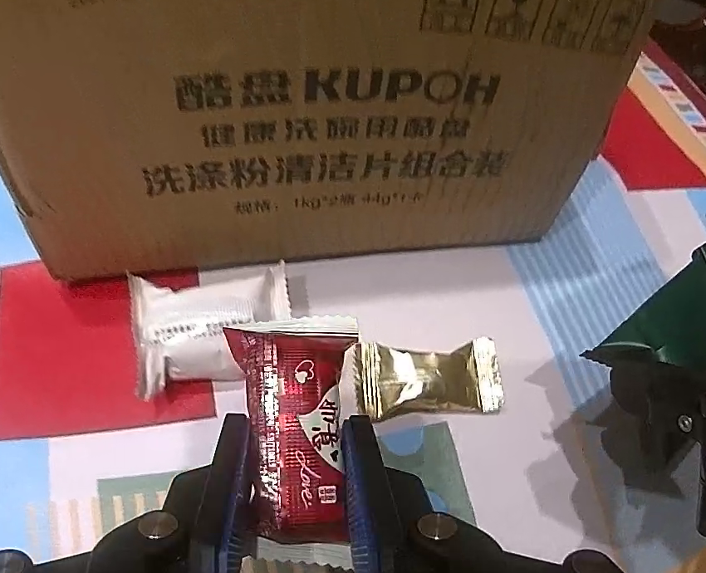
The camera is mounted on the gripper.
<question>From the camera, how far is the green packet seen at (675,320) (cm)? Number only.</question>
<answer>15.0</answer>
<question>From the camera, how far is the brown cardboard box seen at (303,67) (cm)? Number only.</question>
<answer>13.8</answer>
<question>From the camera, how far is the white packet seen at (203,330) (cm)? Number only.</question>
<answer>17.0</answer>
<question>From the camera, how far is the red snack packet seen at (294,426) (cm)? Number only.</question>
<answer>10.9</answer>
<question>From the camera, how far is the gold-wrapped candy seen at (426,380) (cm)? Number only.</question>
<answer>19.1</answer>
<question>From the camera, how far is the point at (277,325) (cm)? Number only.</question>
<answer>13.0</answer>
